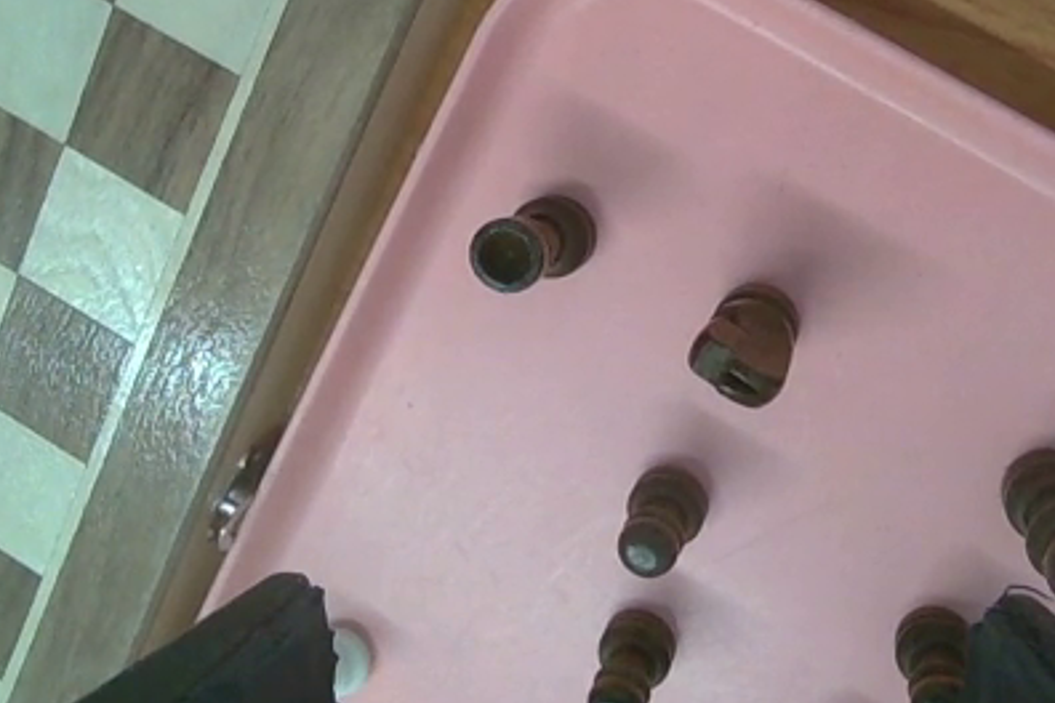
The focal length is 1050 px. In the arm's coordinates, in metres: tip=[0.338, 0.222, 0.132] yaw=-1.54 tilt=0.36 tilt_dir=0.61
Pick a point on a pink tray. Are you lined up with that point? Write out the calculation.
Pink tray: at (1003, 296)
Where the gripper would land: (758, 407)
Gap right in the image: about 0.042 m
Gap up in the image: about 0.015 m
Image right, in the arm's axes = (cos(yaw), sin(yaw)) = (cos(-1.54), sin(-1.54)) = (0.031, -1.000)
Image up, in the arm's axes = (-sin(yaw), cos(yaw)) = (1.000, 0.031)
Move = gap right * image right + gap up * image up = 0.042 * (0.031, -1.000) + 0.015 * (1.000, 0.031) = (0.016, -0.042) m
Goal = tip + move = (0.338, 0.222) + (0.016, -0.042) = (0.354, 0.180) m
Distance to move = sqrt(0.016^2 + (-0.042)^2) = 0.045 m
Lined up (within 0.02 m)? 0.045 >= 0.02, so no
